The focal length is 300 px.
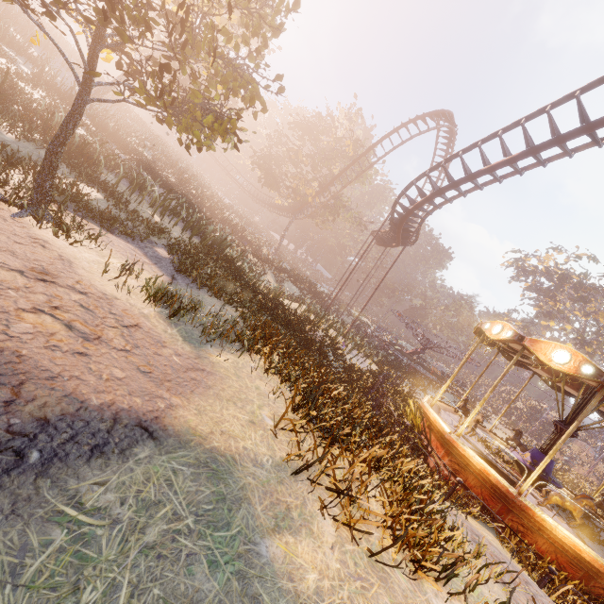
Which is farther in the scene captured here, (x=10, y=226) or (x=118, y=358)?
(x=10, y=226)

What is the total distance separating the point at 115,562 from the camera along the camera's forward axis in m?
1.79

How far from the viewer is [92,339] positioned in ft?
11.6

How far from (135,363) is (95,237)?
4104mm

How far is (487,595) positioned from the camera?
3.65m

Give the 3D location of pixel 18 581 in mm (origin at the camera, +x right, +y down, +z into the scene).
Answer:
(-1411, 1393, 1503)

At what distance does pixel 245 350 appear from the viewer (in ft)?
18.5

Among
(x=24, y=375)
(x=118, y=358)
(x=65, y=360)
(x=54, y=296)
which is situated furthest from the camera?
(x=54, y=296)

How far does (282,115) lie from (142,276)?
68.4m

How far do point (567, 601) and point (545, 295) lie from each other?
4949 centimetres

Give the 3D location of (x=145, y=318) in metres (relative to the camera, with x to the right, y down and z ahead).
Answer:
(-2.44, 0.26, 4.73)

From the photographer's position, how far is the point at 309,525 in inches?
114

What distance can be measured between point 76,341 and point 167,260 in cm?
543

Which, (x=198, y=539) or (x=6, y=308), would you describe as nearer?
(x=198, y=539)

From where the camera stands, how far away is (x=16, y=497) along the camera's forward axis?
1795mm

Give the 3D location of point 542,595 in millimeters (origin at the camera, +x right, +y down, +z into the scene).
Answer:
(4036, 4939, 5074)

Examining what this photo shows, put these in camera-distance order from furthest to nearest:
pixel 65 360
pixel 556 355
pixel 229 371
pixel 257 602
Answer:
pixel 556 355 > pixel 229 371 > pixel 65 360 > pixel 257 602

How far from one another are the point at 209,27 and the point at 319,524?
6359 millimetres

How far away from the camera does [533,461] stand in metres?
10.0

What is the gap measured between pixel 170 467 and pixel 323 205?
36.1m

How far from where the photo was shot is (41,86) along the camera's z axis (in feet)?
52.9

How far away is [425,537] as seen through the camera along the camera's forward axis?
3.74m

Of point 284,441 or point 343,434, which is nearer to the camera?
point 284,441
